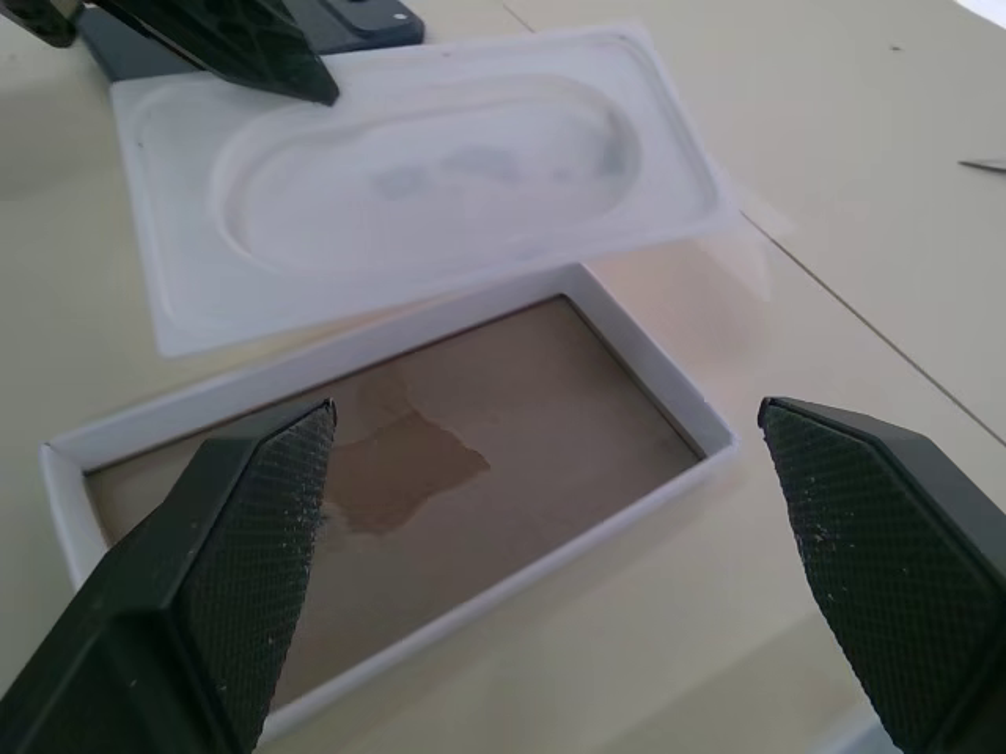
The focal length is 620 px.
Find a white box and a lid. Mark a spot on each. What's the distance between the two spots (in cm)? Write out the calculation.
White box: pixel (239, 391), depth: about 20.0 cm
Lid: pixel (469, 164), depth: about 19.7 cm
Difference in the image plane: about 10.4 cm
Depth difference = 20.0 - 19.7 = 0.3 cm
Total distance = sqrt(difference in the image plane^2 + depth difference^2) = sqrt(10.4^2 + 0.3^2) = 10.4 cm
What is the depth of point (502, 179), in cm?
19.7
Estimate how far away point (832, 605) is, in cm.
8.2
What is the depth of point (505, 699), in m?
0.155
